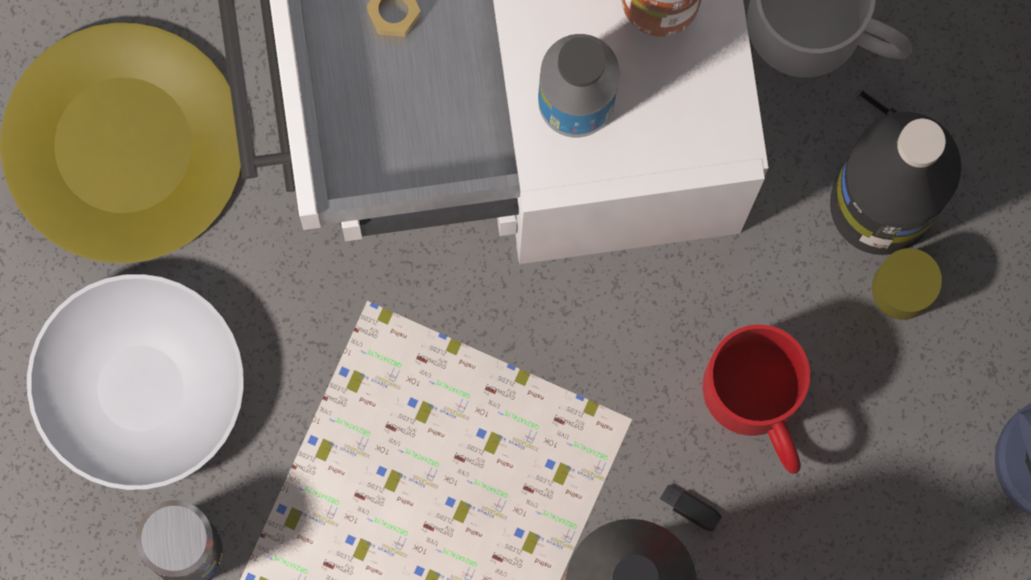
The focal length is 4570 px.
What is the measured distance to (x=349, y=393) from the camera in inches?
129.91

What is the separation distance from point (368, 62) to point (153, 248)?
262 millimetres

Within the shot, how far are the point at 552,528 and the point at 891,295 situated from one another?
29.6cm

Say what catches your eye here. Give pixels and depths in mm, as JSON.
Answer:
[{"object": "bottle", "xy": [577, 85], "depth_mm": 2894}, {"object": "bowl", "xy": [134, 382], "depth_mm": 3295}]

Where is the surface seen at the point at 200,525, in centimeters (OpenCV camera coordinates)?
(-21.7, 16.3, 315.4)

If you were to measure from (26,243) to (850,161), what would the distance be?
0.610 metres

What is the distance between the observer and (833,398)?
3303mm

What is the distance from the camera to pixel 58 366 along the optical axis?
327.8cm

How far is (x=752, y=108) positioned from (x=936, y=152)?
12.6 centimetres

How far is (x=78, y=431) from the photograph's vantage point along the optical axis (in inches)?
129.08

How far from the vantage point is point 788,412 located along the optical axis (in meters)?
3.216

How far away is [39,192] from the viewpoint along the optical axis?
3303 mm

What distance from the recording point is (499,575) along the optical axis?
10.778ft

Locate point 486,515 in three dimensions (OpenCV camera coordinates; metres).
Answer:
(-0.021, 0.163, 3.290)

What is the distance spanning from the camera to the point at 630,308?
3.309 meters
